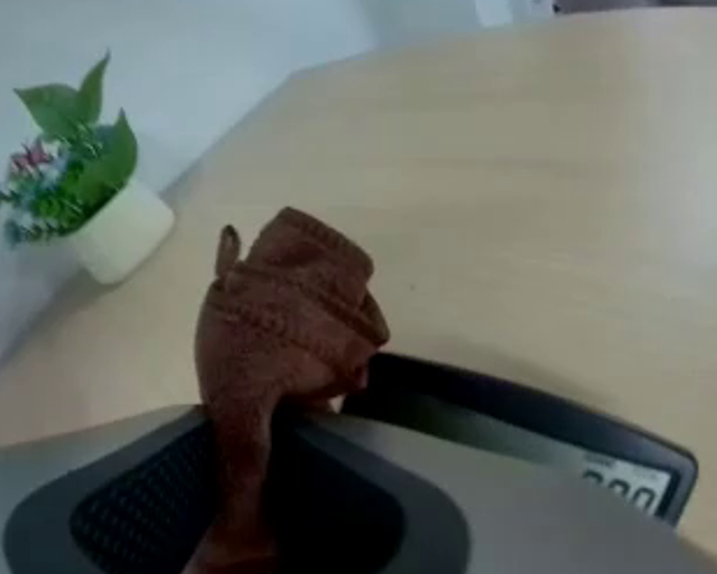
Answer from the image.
Tell me the distance from the camera to the calculator at x=532, y=440.
a) 11.4 centimeters b) 7.0 centimeters
Answer:
a)
Depth order question: does the spot at x=279, y=298 come after the spot at x=131, y=352 going away from the camera?
a) Yes b) No
Answer:
b)
What's the distance from my viewpoint to the spot at x=451, y=22?
a) 41.7 centimeters b) 83.8 centimeters
Answer:
b)
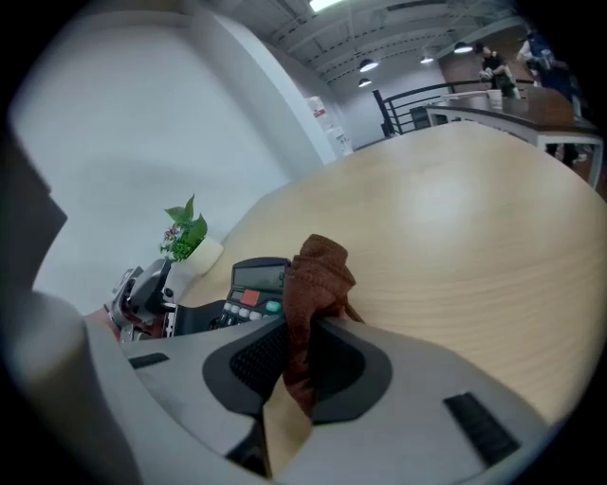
Tell me the distance from the camera to the bunched brown cloth at x=319, y=269.
a) 18.9 centimeters b) 5.7 centimeters c) 10.4 centimeters d) 34.5 centimeters
Answer:
c)
Depth order question: does the spot at x=304, y=360 come after the spot at x=425, y=206 going away from the camera?
a) Yes b) No
Answer:
b)
What's the distance from my viewpoint to the spot at x=330, y=178?
a) 80.6 centimeters b) 39.2 centimeters c) 19.0 centimeters d) 166.0 centimeters
Answer:
b)
